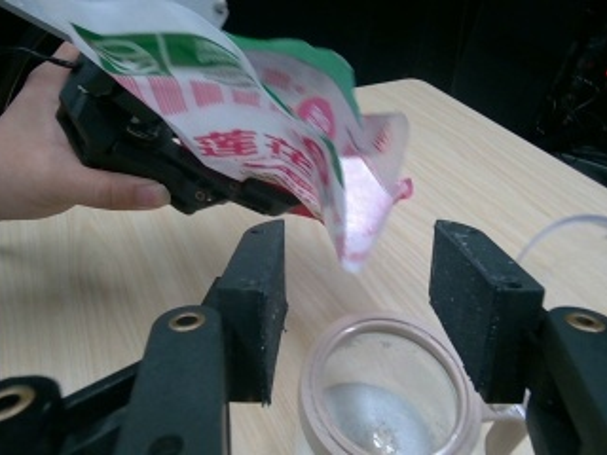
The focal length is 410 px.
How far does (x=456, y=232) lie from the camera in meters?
0.092

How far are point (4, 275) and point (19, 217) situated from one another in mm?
116

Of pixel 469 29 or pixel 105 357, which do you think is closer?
pixel 105 357

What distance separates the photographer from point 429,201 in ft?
1.396

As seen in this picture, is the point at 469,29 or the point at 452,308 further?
the point at 469,29

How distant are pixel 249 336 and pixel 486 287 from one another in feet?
0.143

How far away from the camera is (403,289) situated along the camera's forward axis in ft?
1.103

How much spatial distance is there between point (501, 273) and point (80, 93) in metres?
0.200

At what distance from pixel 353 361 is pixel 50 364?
0.206 meters

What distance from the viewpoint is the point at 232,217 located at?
0.391m

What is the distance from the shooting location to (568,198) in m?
0.445

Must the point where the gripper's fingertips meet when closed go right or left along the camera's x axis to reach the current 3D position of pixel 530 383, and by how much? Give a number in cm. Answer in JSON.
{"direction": "right", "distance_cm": 2.6}

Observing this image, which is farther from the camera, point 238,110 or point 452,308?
point 238,110

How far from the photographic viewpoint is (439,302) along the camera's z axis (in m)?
0.096

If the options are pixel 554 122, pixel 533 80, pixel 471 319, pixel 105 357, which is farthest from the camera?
pixel 554 122

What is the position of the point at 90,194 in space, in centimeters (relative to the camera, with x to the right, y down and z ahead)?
(-11.1, -1.7, 22.0)

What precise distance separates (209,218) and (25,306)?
15.5cm

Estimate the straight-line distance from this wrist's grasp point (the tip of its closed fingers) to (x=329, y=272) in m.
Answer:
0.237

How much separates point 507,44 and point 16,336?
156.5cm

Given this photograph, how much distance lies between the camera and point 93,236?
36.4cm

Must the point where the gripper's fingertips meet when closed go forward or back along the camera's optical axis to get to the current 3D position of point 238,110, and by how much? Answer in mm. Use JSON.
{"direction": "forward", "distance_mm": 30}

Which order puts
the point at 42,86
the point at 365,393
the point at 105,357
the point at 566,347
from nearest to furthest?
the point at 566,347 → the point at 365,393 → the point at 42,86 → the point at 105,357

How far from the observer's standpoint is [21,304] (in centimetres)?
30.9

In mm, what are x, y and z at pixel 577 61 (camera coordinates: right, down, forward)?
(1105, -669, 1593)

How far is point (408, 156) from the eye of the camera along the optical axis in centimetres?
48.7

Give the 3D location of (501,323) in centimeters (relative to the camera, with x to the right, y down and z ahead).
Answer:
(3.5, 1.7, 7.1)

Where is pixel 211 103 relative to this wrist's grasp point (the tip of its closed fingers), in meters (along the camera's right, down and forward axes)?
(-0.045, -0.048, 0.027)
